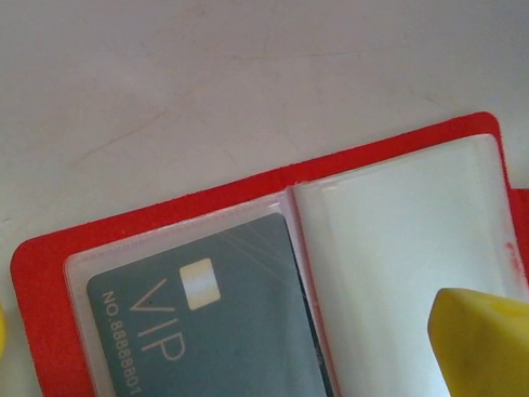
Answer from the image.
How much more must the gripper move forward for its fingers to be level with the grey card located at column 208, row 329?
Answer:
9 millimetres
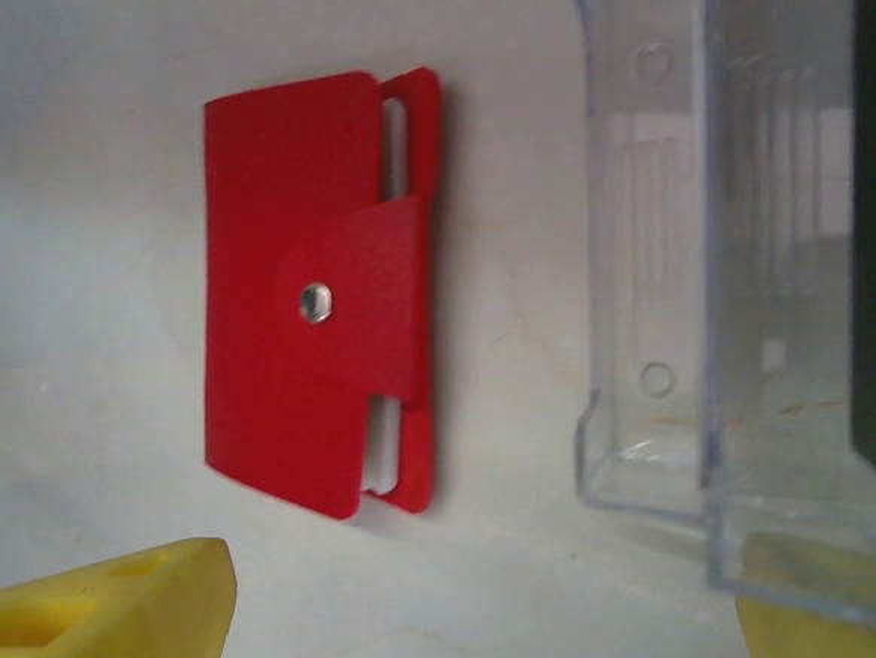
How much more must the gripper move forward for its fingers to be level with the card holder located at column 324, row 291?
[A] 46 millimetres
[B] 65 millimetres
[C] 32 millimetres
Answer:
B
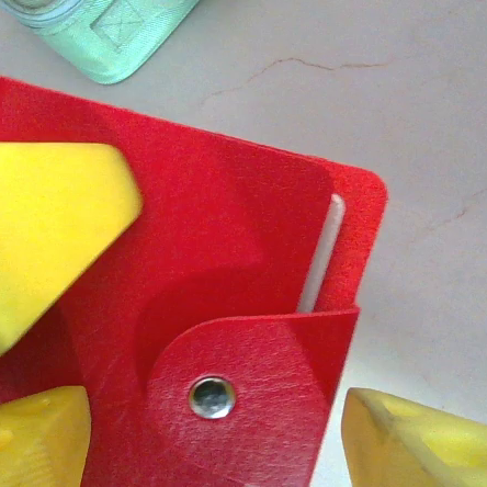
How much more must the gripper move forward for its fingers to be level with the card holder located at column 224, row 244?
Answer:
13 millimetres
